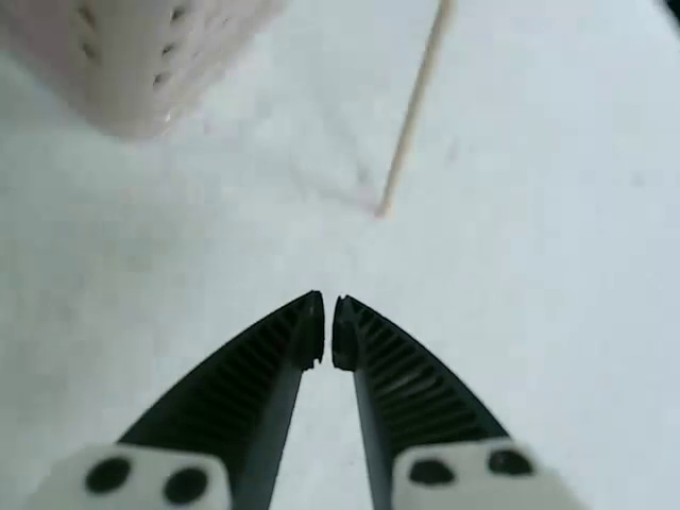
the spot at x=112, y=247 depth beyond the spot at x=266, y=397 - 3.2 inches
the spot at x=86, y=173 distance from lens - 7.0 inches
the spot at x=579, y=376 range from camera - 11.3 inches
front-most of the spot at x=106, y=231, the spot at x=217, y=390 - the spot at x=217, y=390
